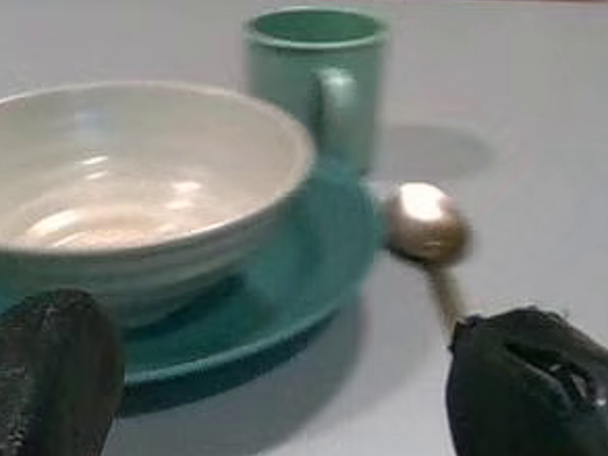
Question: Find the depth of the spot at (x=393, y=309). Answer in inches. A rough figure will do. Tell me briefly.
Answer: The camera sees the spot at (x=393, y=309) at a depth of 15 inches.

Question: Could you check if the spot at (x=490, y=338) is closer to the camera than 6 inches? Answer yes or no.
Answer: yes

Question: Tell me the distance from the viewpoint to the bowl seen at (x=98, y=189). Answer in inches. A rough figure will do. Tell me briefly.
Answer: The bowl seen at (x=98, y=189) appears at a camera distance of 15 inches.

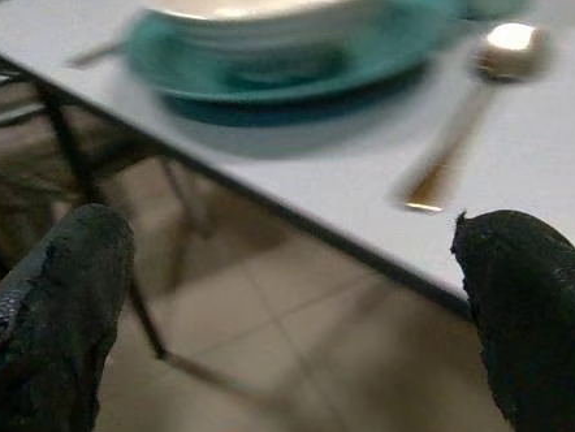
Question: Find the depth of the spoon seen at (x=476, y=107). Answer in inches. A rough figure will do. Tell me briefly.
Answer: The camera sees the spoon seen at (x=476, y=107) at a depth of 13 inches.

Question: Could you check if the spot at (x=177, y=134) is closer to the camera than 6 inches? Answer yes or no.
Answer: no

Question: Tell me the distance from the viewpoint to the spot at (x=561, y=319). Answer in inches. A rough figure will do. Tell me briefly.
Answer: The spot at (x=561, y=319) appears at a camera distance of 3 inches.

